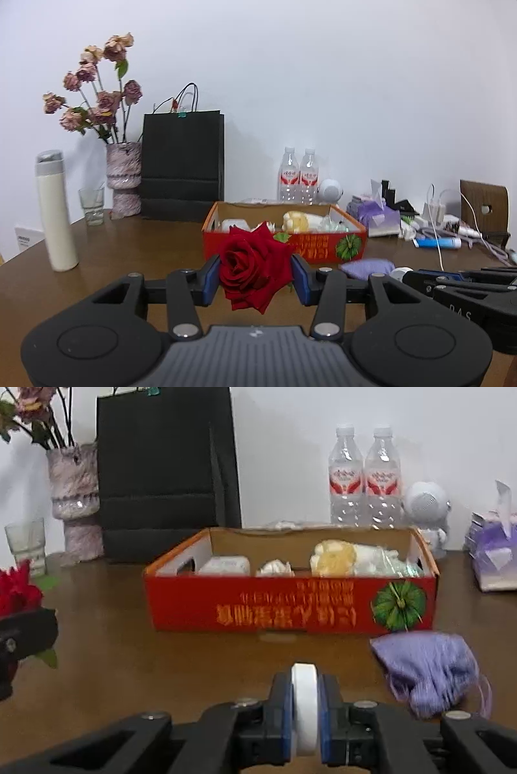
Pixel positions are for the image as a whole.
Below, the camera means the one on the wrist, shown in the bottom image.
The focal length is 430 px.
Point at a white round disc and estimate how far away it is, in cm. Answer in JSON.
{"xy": [304, 705], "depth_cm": 11.7}
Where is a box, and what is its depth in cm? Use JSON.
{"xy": [290, 613], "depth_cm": 45.8}
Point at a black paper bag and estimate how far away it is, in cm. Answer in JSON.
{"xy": [164, 467], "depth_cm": 70.5}
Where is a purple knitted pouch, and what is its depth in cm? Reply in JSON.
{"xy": [431, 671], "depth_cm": 31.8}
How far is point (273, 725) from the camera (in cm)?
9.4
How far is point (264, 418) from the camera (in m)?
0.76
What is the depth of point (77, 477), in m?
0.74
